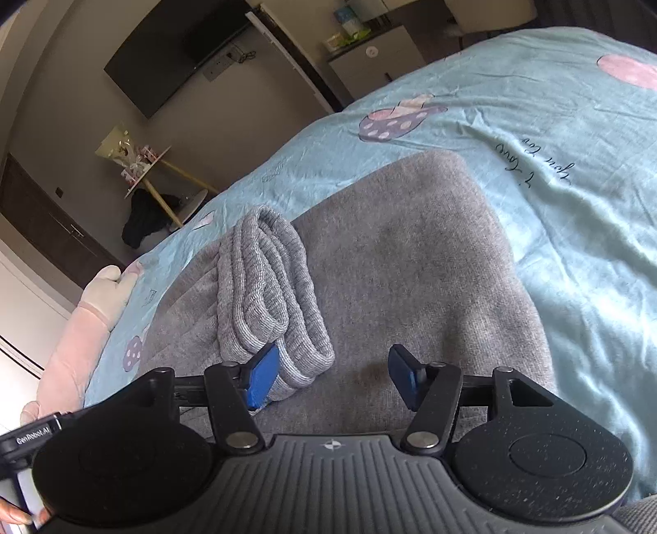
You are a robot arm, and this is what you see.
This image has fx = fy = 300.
How distant is the wall television near x=172, y=61 from the pink plush toy near x=82, y=328, in inches?
Roughly 62.9 in
At what distance from the camera does the wall television near x=172, y=61 appear, in inches?
Roughly 51.1 in
Which of point x=536, y=232 and point x=353, y=187 is the camera farther from?
Point x=353, y=187
Judging from the image, how far is the cuffs near x=270, y=304 from point x=536, y=232, in inches?
Roughly 7.7 in
